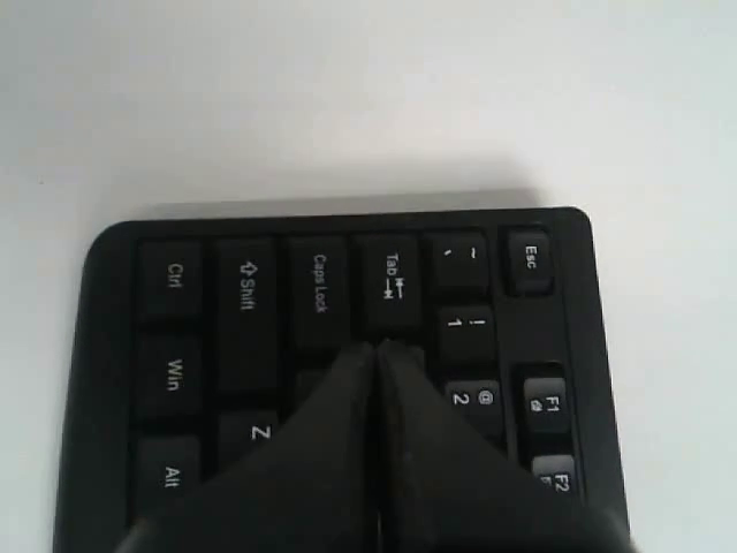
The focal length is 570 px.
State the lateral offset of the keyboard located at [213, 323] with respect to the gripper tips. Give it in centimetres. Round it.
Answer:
left 4 cm
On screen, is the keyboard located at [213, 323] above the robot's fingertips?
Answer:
yes
